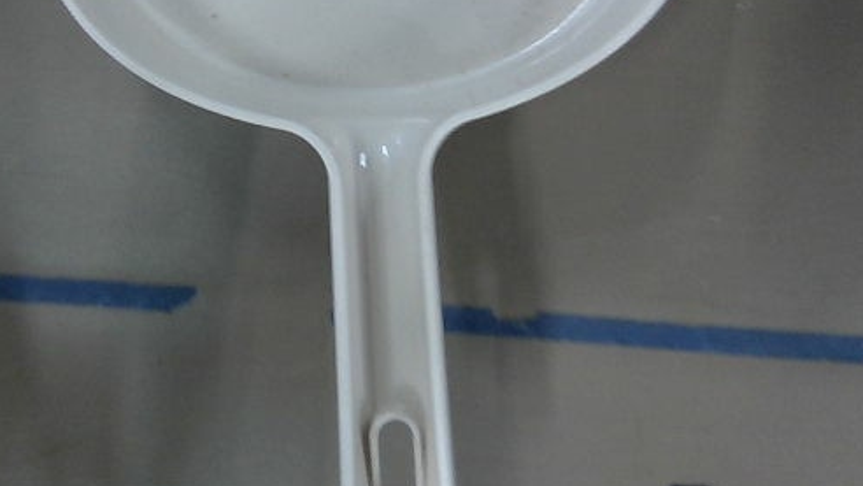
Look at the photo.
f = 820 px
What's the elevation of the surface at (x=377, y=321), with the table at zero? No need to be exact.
About 7 cm.
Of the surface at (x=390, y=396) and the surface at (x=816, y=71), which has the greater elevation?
The surface at (x=390, y=396).
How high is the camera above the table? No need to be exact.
About 29 cm.
